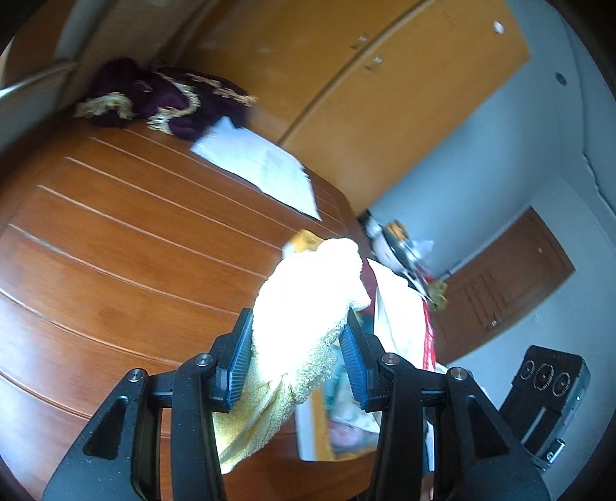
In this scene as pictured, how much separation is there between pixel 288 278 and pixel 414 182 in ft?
5.571

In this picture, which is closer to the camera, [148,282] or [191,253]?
[148,282]

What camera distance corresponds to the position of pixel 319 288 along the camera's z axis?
97 millimetres

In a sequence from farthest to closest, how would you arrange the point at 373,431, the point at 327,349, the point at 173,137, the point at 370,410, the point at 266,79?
the point at 266,79
the point at 173,137
the point at 373,431
the point at 327,349
the point at 370,410

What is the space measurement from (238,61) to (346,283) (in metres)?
0.636

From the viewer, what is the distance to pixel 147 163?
0.893 ft

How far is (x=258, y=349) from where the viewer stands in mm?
91

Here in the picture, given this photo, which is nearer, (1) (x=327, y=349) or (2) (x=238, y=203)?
(1) (x=327, y=349)

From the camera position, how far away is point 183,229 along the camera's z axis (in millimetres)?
258

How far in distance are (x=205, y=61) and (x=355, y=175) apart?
1.968 feet

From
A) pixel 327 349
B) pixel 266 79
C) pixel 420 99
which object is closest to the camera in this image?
pixel 327 349

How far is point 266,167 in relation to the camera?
503mm

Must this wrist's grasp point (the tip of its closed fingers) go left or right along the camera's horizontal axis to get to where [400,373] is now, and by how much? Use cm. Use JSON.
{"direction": "right", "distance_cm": 3.5}

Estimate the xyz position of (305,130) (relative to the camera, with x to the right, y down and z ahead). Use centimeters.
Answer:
(2.6, -35.4, 62.7)

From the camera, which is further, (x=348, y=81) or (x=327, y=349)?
(x=348, y=81)

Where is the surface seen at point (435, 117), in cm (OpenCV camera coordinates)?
(46.8, -45.6, 60.4)

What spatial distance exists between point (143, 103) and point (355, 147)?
606 mm

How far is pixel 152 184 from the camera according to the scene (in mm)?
260

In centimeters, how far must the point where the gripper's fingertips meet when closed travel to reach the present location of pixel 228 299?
13.6

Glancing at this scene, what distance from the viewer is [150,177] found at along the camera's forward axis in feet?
0.864

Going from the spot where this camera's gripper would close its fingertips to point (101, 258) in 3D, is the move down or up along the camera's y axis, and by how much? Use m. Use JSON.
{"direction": "up", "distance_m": 0.030}

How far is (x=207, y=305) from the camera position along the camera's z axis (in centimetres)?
22.2

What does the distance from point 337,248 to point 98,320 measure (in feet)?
0.623

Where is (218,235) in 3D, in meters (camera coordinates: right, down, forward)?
(-0.099, -0.022, 0.292)

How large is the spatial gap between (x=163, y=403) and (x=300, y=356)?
0.056 meters

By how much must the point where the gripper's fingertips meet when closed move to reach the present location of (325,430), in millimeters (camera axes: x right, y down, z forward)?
(26, 121, 35)

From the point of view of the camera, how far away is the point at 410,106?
576 millimetres
